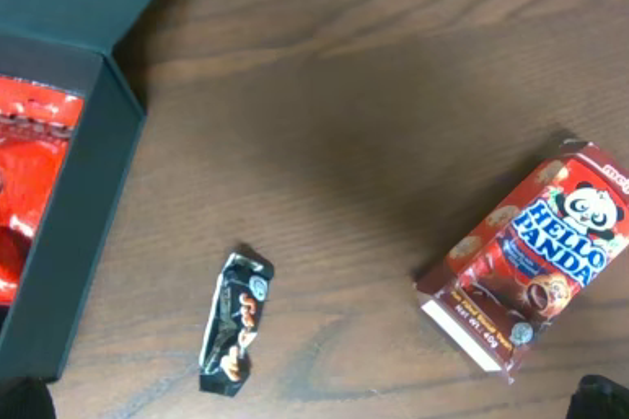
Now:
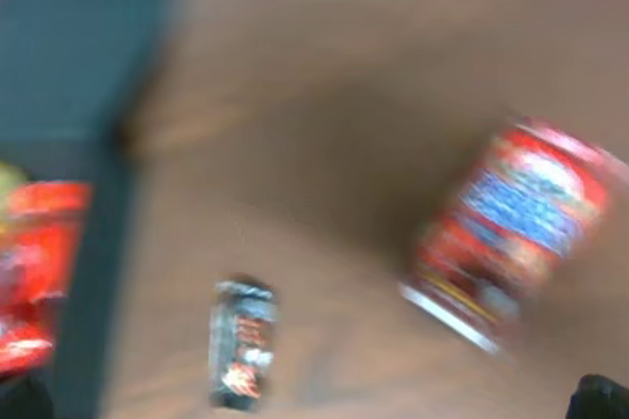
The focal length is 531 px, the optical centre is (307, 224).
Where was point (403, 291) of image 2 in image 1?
[417, 297]
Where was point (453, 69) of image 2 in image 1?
[504, 64]
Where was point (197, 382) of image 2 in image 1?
[175, 352]
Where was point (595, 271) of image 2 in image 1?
[604, 308]
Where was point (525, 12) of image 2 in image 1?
[587, 19]
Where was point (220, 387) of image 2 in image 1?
[205, 367]
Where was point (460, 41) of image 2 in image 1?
[516, 35]
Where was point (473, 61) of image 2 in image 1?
[526, 60]
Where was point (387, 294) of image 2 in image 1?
[394, 293]
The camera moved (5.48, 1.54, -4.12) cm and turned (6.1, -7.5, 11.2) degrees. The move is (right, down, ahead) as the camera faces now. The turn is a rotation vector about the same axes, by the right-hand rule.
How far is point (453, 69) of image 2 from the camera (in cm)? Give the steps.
Same point in image 1: (504, 64)
Lens distortion: small
Corrected for the turn = (504, 64) rotated by (-6.1, 7.5, -11.2) degrees = (548, 74)
Disparity in x = 548 - 453 = 95 px
Pixels from centre = 548 - 307 = 241 px
Depth = (focal length * move right - pixels from centre * move ahead) / disparity = (531 * 5.48 - 241 * (-4.12)) / 95 = (2909.88 - (-992.92)) / 95 = 3902.8 / 95 = 41.1 cm
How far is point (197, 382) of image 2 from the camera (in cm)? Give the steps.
Same point in image 1: (175, 352)
Lens distortion: small
Corrected for the turn = (175, 352) rotated by (-6.1, 7.5, -11.2) degrees = (276, 427)
Disparity in x = 276 - 197 = 79 px
Pixels from centre = 276 - 307 = -31 px
Depth = (focal length * move right - pixels from centre * move ahead) / disparity = (531 * 5.48 - (-31) * (-4.12)) / 79 = (2909.88 - 127.72) / 79 = 2782.16 / 79 = 35.2 cm
